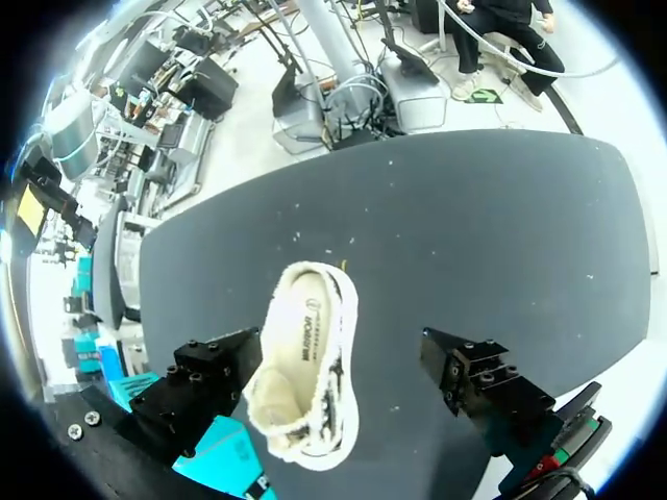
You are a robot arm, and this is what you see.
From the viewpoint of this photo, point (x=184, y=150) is 50.8 inches away.
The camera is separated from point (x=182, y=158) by 54.3 inches.
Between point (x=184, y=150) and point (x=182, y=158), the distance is 5.0 inches.
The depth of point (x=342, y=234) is 9.6 inches.
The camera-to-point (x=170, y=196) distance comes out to 60.0 inches.
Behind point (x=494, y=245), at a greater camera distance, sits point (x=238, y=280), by 3.8 inches.
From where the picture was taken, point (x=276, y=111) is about 31.8 inches away.
